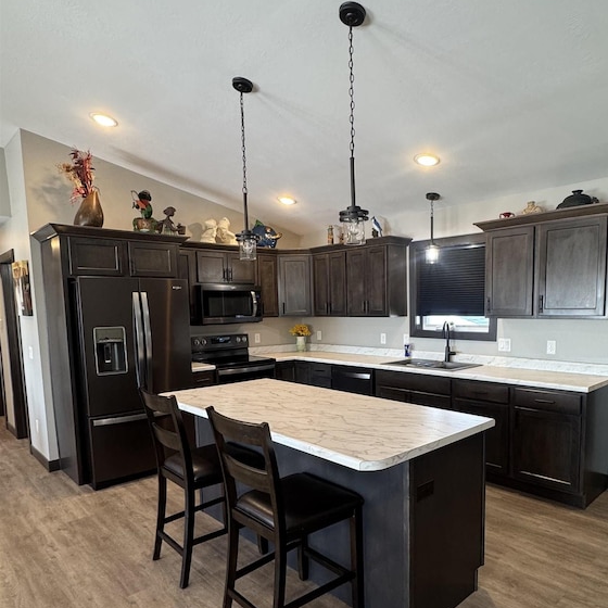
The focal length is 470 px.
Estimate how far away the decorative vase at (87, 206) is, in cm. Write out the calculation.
Opposite edges: (93, 188), (93, 228)
Physical size ≈ 33.6 cm
Size in the image = 228 - 188 = 40 px
Depth = focal length × physical size / size in the image = 470 × 33.6 / 40 = 394.8 cm
